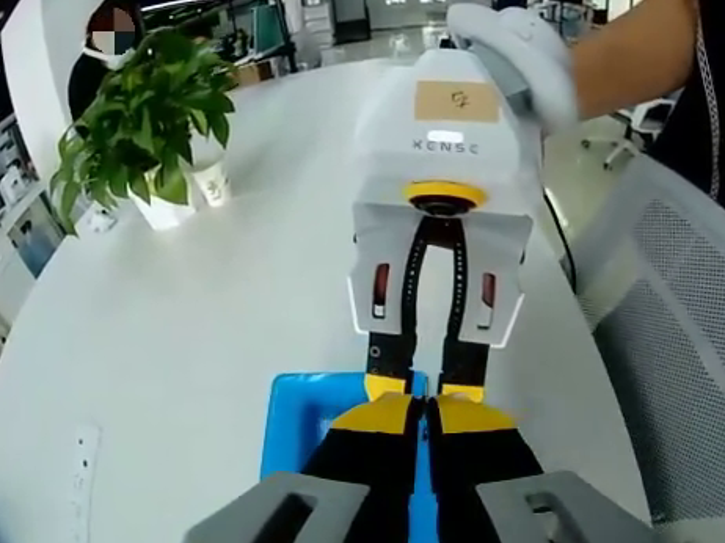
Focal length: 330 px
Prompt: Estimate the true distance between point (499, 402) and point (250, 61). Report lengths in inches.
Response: Around 67.1 inches.

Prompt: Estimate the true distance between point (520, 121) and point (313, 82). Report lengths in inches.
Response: Around 51.6 inches.

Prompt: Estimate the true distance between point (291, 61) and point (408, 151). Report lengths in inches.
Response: Around 68.4 inches.

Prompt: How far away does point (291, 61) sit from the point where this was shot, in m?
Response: Around 1.434 metres.

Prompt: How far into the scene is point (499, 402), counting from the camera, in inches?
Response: Around 9.9 inches.

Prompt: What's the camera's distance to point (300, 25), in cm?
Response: Around 455.3 centimetres.

